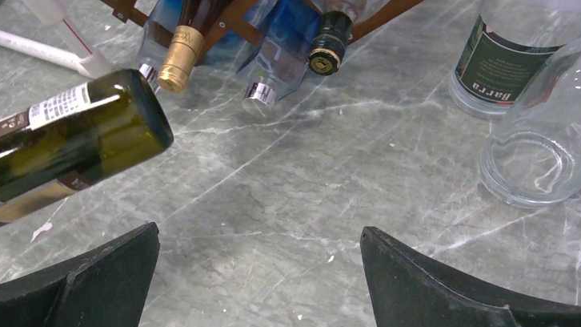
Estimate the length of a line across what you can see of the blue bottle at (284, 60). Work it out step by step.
Real span ≈ 6.1 cm
Edges: (255, 46), (305, 70)
Apparent span = √((305 - 255)² + (70 - 46)²) = 55 px
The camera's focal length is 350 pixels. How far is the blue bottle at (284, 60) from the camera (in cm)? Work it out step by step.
Depth = focal length × real span / apparent span = 350 × 6.1 / 55 = 38.8 cm
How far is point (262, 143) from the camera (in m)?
0.442
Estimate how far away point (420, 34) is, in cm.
46.8
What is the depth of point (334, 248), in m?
0.372
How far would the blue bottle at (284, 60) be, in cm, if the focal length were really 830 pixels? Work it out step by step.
Depth = focal length × real span / apparent span = 830 × 6.1 / 55 = 92.1 cm
